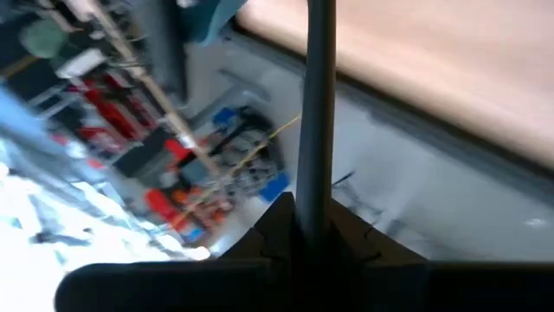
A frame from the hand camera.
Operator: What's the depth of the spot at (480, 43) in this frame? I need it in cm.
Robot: 17.4 centimeters.
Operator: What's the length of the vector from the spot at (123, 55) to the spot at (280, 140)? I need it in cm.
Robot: 174.9 centimeters.
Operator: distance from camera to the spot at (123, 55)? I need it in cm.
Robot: 157.4 centimeters.
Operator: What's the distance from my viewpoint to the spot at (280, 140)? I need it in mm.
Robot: 3023 millimeters.
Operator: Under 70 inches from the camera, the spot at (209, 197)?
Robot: No.
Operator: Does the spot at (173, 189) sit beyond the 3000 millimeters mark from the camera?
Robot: No.
